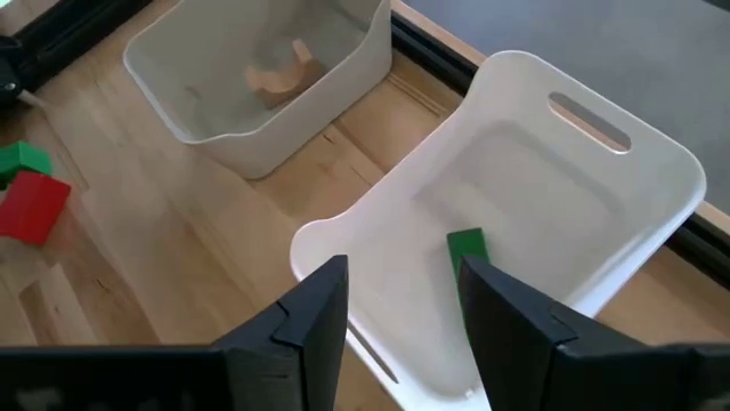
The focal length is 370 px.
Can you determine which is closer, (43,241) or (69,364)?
(69,364)

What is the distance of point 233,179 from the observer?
0.33m

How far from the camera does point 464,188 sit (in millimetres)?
287

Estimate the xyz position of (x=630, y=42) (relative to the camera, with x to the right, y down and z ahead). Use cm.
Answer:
(79.0, -50.3, 112.1)

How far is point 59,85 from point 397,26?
1.274ft

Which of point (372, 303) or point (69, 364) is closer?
point (69, 364)

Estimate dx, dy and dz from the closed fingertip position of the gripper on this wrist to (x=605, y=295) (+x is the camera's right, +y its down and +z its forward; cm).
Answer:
(10.2, 2.4, 6.8)

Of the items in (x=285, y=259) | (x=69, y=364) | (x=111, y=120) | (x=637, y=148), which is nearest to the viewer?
(x=69, y=364)

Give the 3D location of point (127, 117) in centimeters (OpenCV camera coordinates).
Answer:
(-25.5, -9.4, 38.1)

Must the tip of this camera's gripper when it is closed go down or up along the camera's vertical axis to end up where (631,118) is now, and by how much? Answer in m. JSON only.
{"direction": "up", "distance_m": 0.068}

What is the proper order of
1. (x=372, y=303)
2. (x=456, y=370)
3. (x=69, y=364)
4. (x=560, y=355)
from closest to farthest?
(x=69, y=364)
(x=560, y=355)
(x=456, y=370)
(x=372, y=303)

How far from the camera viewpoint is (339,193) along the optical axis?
0.31m

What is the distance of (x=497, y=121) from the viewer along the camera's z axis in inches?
11.61

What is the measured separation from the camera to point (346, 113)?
0.33 metres

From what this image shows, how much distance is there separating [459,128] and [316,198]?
0.13 m

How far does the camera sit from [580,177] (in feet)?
0.89

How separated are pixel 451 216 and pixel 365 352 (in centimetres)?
13.0

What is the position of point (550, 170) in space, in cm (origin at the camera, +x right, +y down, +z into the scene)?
(13.5, -2.8, 28.0)

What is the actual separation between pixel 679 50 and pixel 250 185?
1.36 meters

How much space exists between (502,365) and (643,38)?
141.8 centimetres

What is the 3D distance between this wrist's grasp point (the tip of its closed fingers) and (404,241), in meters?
0.17

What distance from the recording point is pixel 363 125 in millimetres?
327

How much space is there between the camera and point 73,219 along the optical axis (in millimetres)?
347

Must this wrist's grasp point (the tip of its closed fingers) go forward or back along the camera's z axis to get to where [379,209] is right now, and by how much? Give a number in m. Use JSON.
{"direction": "forward", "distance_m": 0.164}

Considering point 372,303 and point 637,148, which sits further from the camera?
point 372,303

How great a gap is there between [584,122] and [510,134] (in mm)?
57

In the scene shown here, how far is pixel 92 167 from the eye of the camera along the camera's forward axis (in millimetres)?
365
